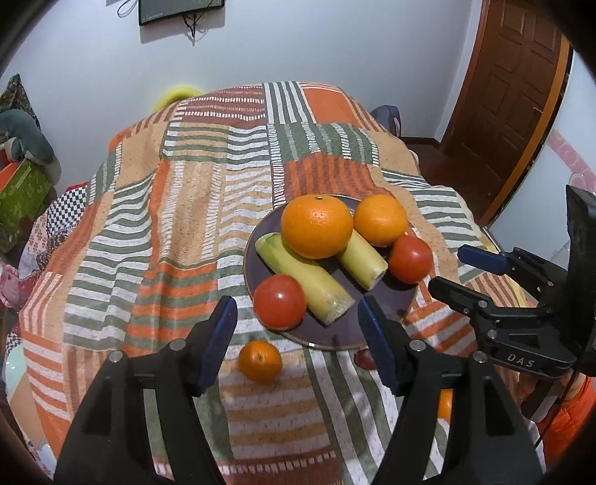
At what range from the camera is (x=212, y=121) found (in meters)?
0.382

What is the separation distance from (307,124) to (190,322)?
41.5 centimetres

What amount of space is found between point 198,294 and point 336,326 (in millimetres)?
148

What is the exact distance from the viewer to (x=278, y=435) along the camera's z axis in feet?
0.455

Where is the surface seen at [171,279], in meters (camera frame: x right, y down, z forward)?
(-0.142, 0.043, 0.225)

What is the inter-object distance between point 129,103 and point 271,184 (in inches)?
44.16

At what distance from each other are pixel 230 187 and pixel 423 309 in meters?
0.317

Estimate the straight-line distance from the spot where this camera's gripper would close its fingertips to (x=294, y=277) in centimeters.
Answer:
8.2

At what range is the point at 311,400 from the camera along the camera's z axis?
16.4 cm

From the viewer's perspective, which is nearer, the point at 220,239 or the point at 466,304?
the point at 466,304

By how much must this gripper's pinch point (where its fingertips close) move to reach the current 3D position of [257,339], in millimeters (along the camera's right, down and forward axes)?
(-38, 58, 68)

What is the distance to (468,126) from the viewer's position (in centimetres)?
139.2

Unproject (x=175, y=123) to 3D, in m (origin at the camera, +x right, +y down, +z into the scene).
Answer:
(-0.235, -0.223, 0.347)

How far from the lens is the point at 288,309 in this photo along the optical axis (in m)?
0.178

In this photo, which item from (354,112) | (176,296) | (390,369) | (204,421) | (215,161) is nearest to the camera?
(390,369)

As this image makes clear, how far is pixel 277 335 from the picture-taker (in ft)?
0.668

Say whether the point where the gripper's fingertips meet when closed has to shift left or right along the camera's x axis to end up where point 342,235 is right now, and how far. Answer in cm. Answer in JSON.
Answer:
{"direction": "right", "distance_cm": 3.9}

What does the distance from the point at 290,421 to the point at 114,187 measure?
1.462 ft

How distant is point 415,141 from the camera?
1.769 m

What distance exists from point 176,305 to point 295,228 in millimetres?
153

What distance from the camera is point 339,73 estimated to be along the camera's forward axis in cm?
109.3

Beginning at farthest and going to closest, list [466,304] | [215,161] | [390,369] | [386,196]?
1. [215,161]
2. [386,196]
3. [466,304]
4. [390,369]

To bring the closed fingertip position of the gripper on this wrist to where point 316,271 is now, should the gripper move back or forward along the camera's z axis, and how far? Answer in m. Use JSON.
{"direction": "forward", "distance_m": 0.083}

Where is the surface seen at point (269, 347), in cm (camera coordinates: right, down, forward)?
(-2.4, 8.8, 17.5)

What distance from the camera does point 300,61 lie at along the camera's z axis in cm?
96.8

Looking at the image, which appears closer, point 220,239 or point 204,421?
point 204,421

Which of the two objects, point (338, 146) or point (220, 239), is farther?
point (338, 146)
